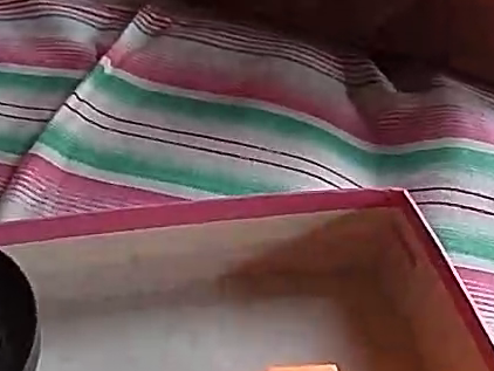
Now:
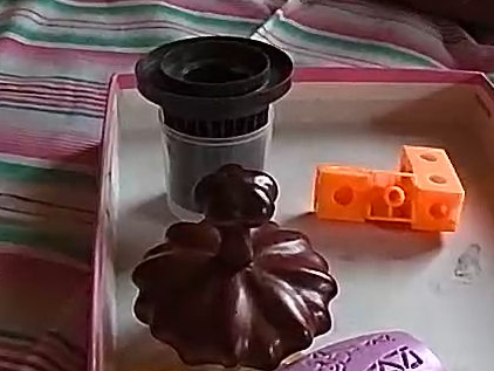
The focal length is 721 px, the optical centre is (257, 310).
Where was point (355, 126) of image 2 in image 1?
[198, 294]
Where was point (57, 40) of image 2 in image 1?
out of view
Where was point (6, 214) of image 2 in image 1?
out of view
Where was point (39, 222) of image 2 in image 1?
out of view
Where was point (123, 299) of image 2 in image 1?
out of view
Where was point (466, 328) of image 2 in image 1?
out of view
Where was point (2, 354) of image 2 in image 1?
out of view
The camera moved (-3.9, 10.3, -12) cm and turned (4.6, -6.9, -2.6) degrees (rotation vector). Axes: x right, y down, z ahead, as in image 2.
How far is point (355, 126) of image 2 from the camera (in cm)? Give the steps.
Match in image 1: (198, 294)
Lens distortion: small
Corrected for the turn = (198, 294) rotated by (-4.6, 6.9, 2.6) degrees = (284, 351)
Disparity in y = 351 − 126 = 225 px
Pixels from centre = 351 − 310 = 41 px
Depth = (focal length × move down − pixels from centre × move ahead) / disparity = (721 × 10.3 − 41 × (-12)) / 225 = (7426.3 − (-492)) / 225 = 7918.3 / 225 = 35.2 cm
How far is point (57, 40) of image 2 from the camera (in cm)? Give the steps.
Match in image 1: out of view, so can't triangulate
Depth by eye ≈ 41.3 cm
